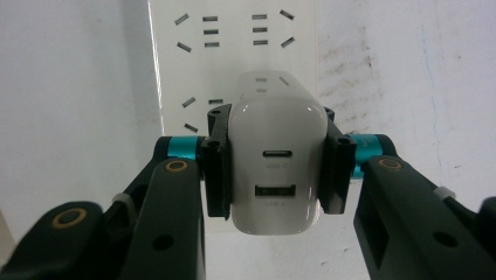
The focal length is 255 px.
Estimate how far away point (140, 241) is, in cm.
5.0
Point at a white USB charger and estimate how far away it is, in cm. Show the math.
Location: (277, 169)
Edge pixels: (232, 153), (322, 153)
Size in the image = 322 - 232 = 90 px
True size ≈ 3.2 cm
Distance from the camera = focal length * true size / size in the image = 255 * 3.2 / 90 = 9.1 cm
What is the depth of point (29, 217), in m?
0.172
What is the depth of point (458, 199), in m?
0.186
